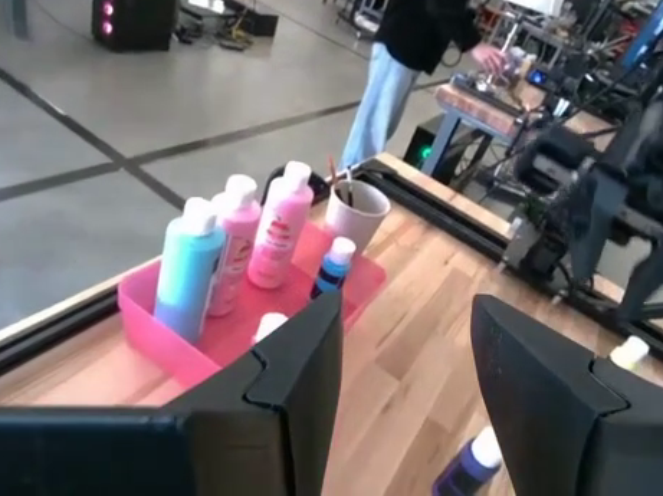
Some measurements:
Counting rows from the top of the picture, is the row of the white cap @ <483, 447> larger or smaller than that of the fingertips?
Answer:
larger
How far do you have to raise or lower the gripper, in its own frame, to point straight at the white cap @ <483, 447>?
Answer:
down 242 mm
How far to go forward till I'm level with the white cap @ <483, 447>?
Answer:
212 mm
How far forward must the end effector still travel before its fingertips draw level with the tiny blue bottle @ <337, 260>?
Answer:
398 mm
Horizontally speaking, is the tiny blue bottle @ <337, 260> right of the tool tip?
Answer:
no
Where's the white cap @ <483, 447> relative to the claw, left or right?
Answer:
right
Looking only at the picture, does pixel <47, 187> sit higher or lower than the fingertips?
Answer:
higher
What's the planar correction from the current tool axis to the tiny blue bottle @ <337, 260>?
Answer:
left 45 mm, down 148 mm
